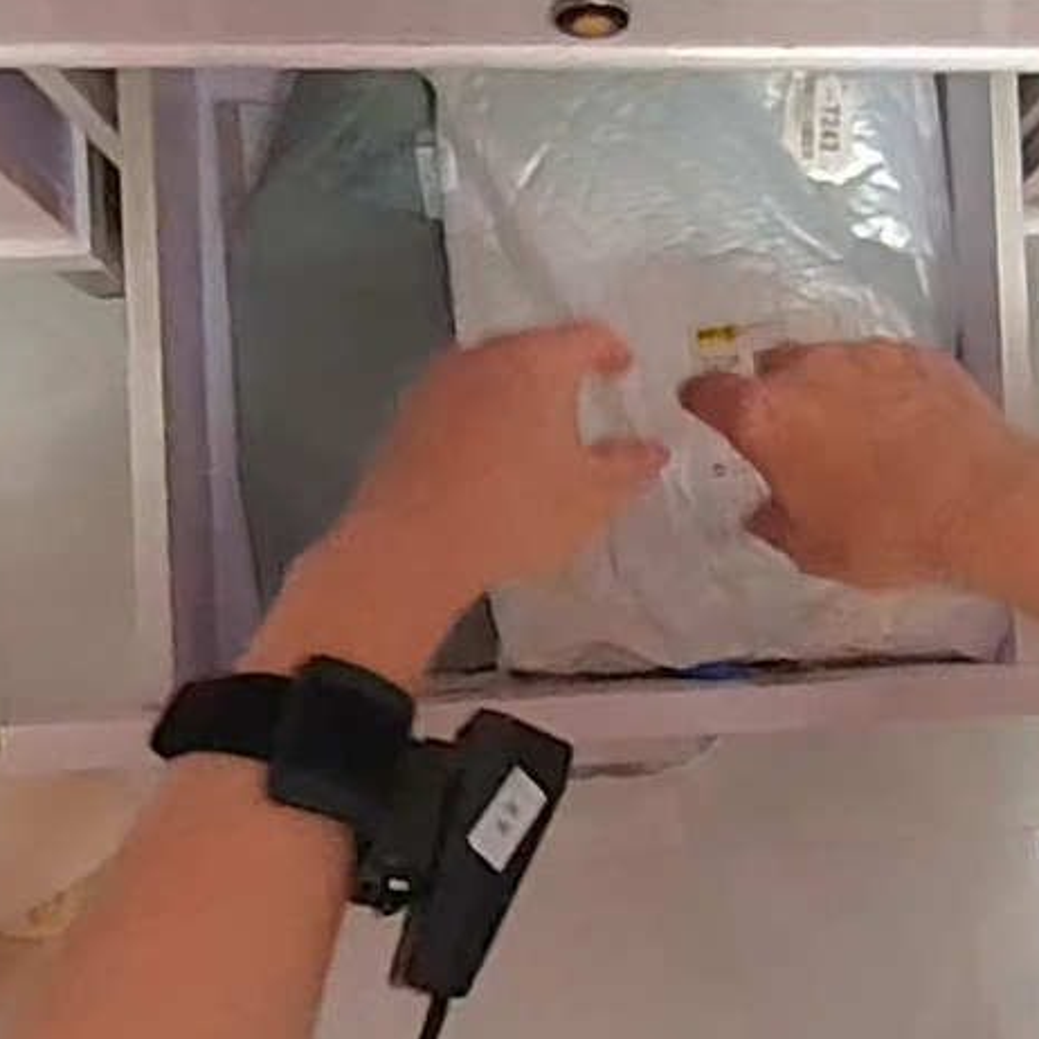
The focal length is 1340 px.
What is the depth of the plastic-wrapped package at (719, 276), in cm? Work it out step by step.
Opposite edges: (719, 70), (719, 678)
Physical size ≈ 26.0 cm
Apparent size = 678 - 70 = 608 px
Depth = focal length * physical size / apparent size = 1340 * 26.0 / 608 = 57.3 cm
